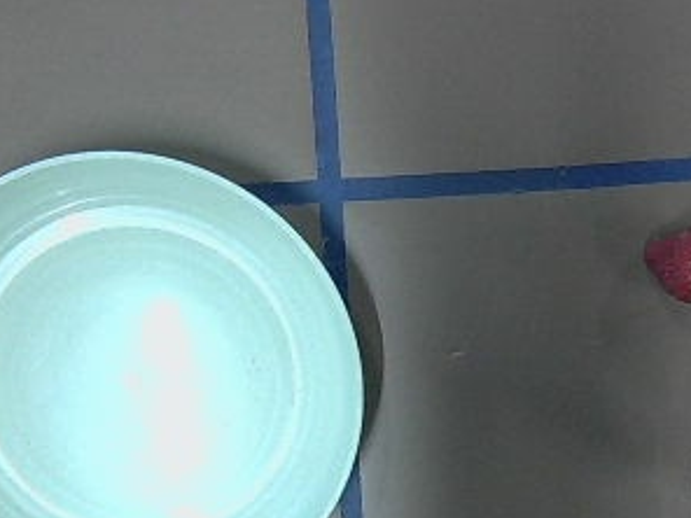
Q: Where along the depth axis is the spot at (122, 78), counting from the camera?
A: 46.7 cm.
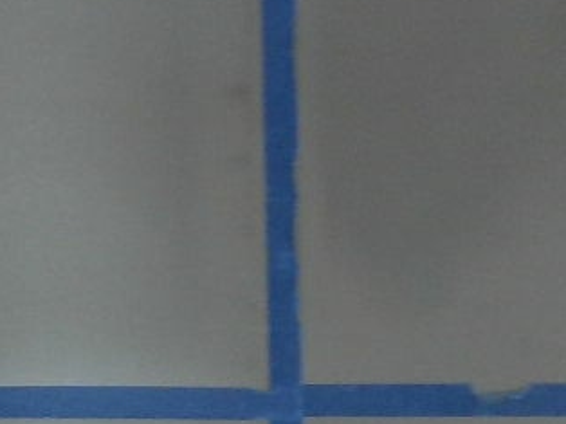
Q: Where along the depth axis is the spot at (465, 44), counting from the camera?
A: 24.5 cm.
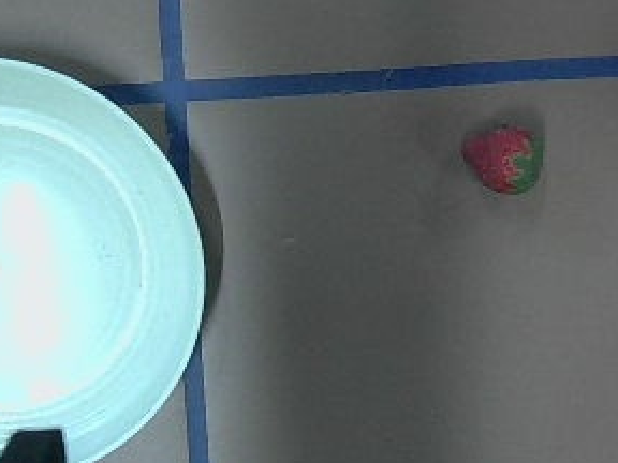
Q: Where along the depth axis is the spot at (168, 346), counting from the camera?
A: 46.6 cm.
